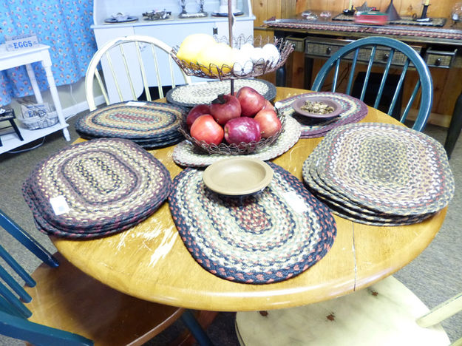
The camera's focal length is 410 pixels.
(1) Compared to 9 inches, is the braided rope texture placemat at x=253, y=228 wider? (yes/no)
Solution: Yes
(2) Length of the brown ceramic bowl at x=237, y=176 (longest side)?
Solution: 6.5 inches
(3) Determine the length of the red apple at x=242, y=130.
Solution: 3.6 inches
(4) Could you tell me how long the wire basket at x=241, y=72 is in the real world?
Solution: 11.2 inches
(5) Q: distance between the brown ceramic bowl at x=237, y=176 and the wire basket at x=241, y=72?
Solution: 10.2 inches
(6) How far is the white basket at x=38, y=116 from me, looking through this camera?
Solution: 111.9 inches
